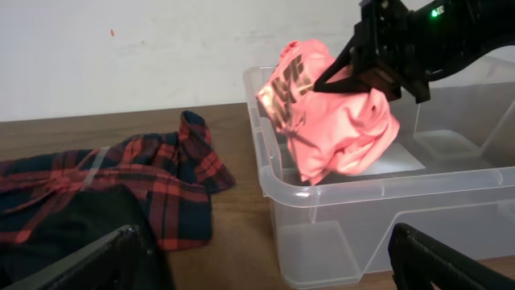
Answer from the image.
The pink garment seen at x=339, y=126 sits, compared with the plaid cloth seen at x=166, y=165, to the right in the photo.
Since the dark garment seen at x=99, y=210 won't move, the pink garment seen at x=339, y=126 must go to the left in the image to meet it.
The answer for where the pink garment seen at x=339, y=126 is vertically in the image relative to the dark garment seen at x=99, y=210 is up.
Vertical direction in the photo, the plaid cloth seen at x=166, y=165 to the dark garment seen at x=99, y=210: down.
